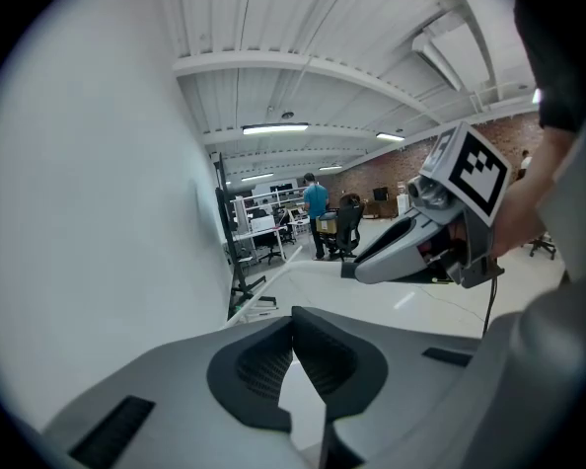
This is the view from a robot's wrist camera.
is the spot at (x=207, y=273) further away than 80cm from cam yes
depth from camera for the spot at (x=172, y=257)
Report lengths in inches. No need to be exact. Roughly 26in.
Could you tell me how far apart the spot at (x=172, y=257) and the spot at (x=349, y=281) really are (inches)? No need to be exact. It comes to 70in.
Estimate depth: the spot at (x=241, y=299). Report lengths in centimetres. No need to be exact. 162cm, roughly.
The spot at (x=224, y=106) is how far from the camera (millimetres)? 1640mm or so.
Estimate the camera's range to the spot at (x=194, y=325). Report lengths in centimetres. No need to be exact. The camera is 67cm from the spot at (x=194, y=325).
